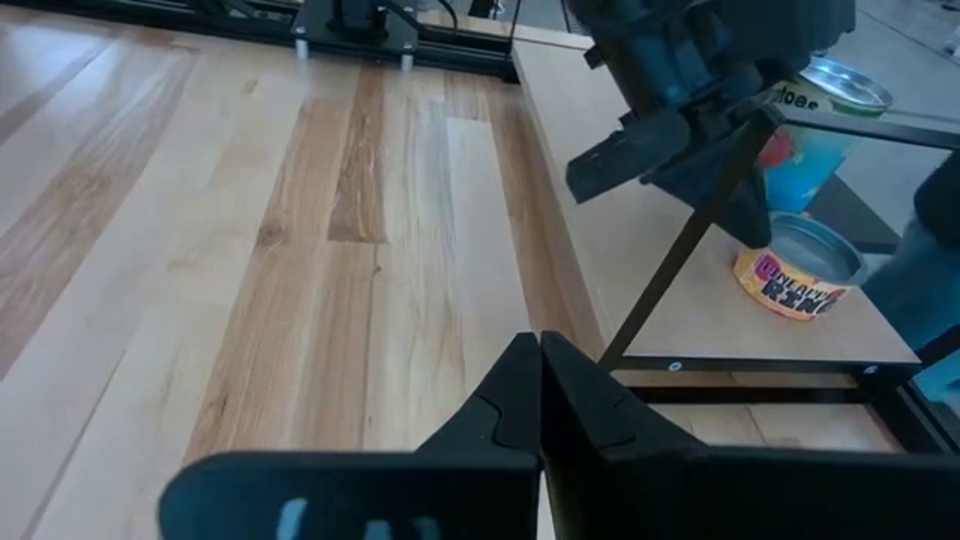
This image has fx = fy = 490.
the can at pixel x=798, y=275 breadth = 5.4 centimeters
